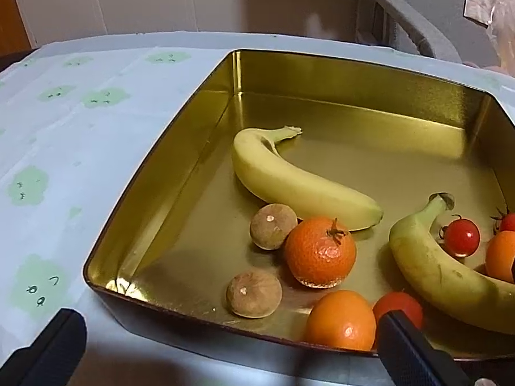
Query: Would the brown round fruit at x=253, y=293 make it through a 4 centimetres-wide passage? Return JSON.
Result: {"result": true}
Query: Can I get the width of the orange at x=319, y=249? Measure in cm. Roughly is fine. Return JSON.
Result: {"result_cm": 4}
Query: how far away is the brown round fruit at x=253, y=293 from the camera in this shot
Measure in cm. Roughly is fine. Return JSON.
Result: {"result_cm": 17}
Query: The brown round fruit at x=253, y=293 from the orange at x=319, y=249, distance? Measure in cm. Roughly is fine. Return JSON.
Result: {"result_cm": 4}
